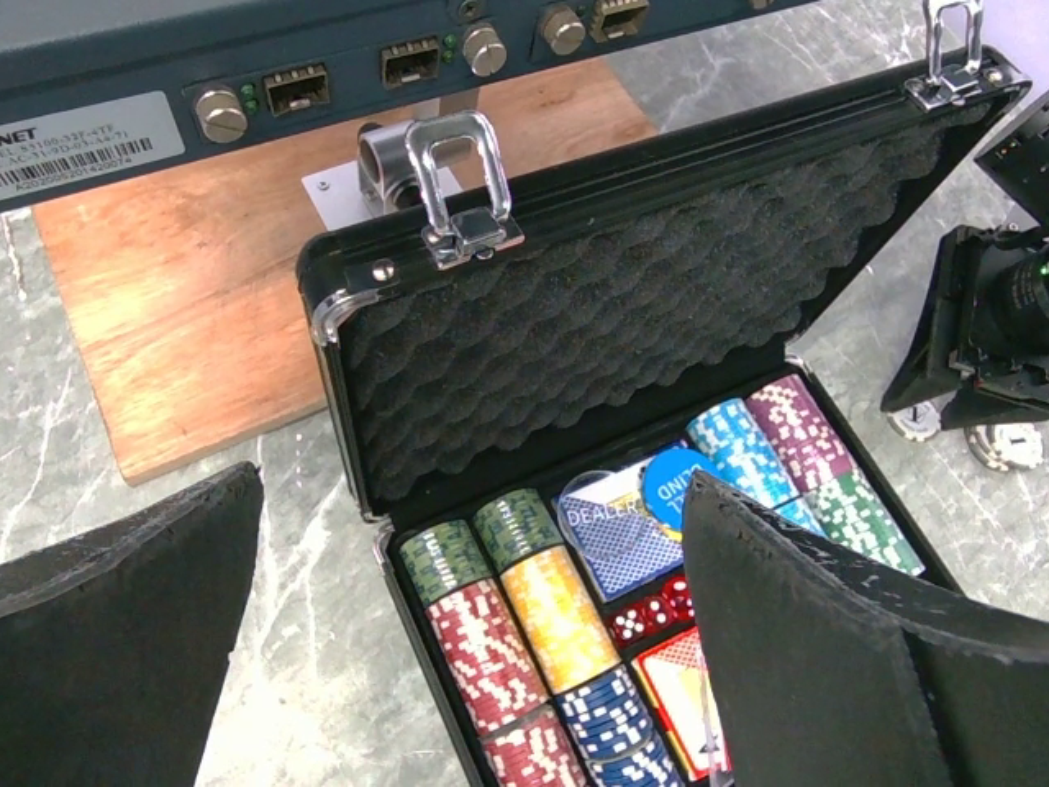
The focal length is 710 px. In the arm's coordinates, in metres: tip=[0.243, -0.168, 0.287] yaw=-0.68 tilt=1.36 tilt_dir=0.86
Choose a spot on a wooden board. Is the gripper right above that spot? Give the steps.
Wooden board: pixel (176, 245)
Spot straight below the gripper: (423, 643)
Gap right in the picture ≈ -0.177 m
Gap up in the picture ≈ 0.249 m
Picture right, in the arm's axes = (cos(yaw), sin(yaw)) = (cos(-0.68), sin(-0.68)) = (0.778, -0.629)
Picture up, in the arm's axes = (-sin(yaw), cos(yaw)) = (0.629, 0.778)
Move = gap right × picture right + gap up × picture up = -0.177 × (0.778, -0.629) + 0.249 × (0.629, 0.778) = (0.019, 0.305) m
Goal = tip + move = (0.243, -0.168) + (0.019, 0.305) = (0.262, 0.137) m
Distance to move = √(0.019² + 0.305²) = 0.306 m
Lined up (within 0.02 m)? 0.306 ≥ 0.02, so no
